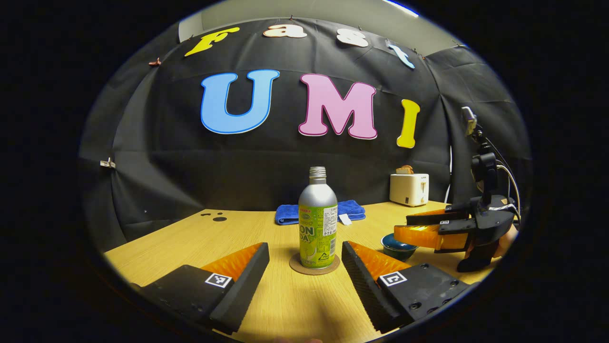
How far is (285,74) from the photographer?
43.2 centimetres

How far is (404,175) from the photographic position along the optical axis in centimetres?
53.8

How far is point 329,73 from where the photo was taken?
0.46m

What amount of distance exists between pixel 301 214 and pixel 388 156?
52.0 cm

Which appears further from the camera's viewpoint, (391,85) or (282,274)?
(391,85)

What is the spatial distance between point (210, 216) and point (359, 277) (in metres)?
0.51

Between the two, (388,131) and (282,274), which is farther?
(388,131)

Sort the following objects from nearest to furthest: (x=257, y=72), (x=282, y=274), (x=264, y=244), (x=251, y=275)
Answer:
(x=251, y=275) < (x=264, y=244) < (x=282, y=274) < (x=257, y=72)

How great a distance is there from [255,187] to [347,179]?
322 mm

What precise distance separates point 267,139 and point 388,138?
1.565 ft

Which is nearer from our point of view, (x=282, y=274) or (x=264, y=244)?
(x=264, y=244)

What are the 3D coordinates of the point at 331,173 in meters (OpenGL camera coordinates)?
(0.096, 0.005, -0.523)

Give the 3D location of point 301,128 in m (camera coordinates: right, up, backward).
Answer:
(-0.007, 0.170, -0.474)

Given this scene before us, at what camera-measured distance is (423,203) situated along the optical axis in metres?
0.49

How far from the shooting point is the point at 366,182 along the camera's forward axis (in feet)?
1.83

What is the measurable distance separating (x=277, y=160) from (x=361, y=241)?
0.36m

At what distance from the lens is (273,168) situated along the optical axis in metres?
0.48

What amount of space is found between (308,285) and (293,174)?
0.38 m

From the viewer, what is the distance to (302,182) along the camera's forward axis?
505mm

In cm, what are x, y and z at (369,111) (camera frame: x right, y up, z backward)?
(25.7, 27.9, -50.6)

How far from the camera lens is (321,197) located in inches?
8.06

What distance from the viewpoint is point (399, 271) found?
0.212 feet

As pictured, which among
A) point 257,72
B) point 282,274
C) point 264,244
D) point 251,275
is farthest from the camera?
point 257,72
